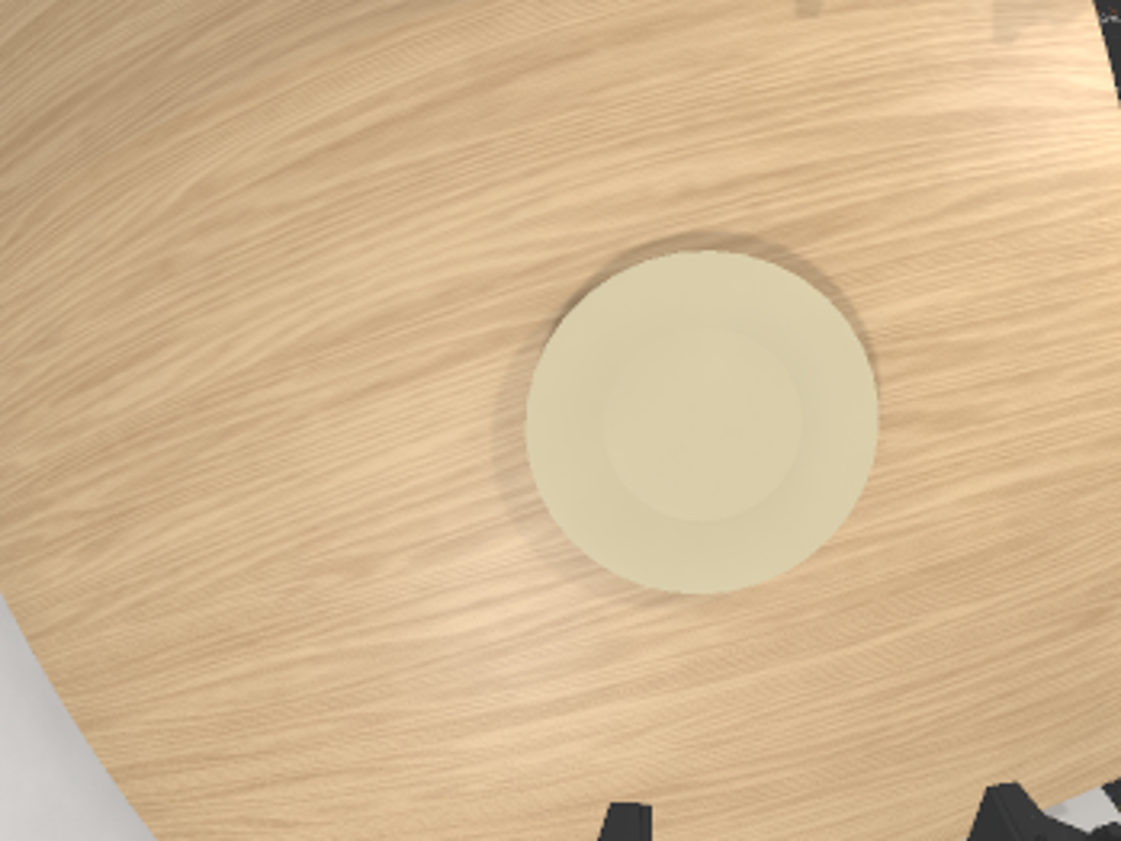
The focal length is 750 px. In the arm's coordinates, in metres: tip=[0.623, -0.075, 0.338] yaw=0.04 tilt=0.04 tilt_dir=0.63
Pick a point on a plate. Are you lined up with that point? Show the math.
Plate: pixel (701, 422)
Where the gripper would land: (696, 445)
Error right in the image ≈ 0.002 m
Error up in the image ≈ 0.013 m
Image right, in the arm's axes = (cos(yaw), sin(yaw)) = (cos(0.04), sin(0.04)) = (0.999, 0.040)
Image up, in the arm's axes = (-sin(yaw), cos(yaw)) = (-0.040, 0.999)
Move = error right × image right + error up × image up = 0.002 × (0.999, 0.040) + 0.013 × (-0.040, 0.999) = (0.001, 0.013) m
New position = tip + move = (0.623, -0.075) + (0.001, 0.013) = (0.624, -0.062) m
Distance to move = √(0.001² + 0.013²) = 0.013 m
Lined up (within 0.02 m)? 0.013 < 0.02, so yes
